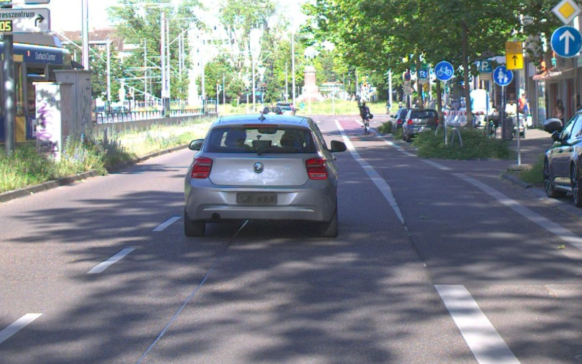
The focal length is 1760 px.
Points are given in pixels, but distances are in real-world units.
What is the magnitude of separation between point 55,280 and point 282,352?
181 inches

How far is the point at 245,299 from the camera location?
45.0 ft

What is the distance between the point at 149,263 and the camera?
54.5 feet

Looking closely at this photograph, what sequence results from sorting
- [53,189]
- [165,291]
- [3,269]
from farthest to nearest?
[53,189], [3,269], [165,291]

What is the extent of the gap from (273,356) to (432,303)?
3.19 metres

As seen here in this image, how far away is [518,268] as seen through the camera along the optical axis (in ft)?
53.8

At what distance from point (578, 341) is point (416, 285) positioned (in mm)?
3594

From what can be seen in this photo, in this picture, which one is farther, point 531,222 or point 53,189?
point 53,189

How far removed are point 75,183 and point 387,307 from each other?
18.5 m

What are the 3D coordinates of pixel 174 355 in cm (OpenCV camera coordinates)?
(-71, 105, 1077)

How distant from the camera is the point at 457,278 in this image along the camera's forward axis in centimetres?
1543

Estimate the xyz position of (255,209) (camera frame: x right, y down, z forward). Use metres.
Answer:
(-0.39, 0.30, 19.04)

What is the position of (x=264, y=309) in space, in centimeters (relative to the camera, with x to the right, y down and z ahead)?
(-20, 94, 1314)

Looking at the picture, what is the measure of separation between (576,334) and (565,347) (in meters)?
0.50

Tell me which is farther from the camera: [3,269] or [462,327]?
[3,269]

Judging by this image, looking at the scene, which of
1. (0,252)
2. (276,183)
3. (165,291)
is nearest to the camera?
(165,291)

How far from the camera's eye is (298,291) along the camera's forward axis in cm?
1436

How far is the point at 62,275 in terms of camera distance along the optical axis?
1555 cm

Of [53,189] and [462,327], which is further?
[53,189]

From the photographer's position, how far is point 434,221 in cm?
2291

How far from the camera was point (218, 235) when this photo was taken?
20.2m

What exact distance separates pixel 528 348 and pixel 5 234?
999 centimetres

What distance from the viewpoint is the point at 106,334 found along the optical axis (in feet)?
38.0
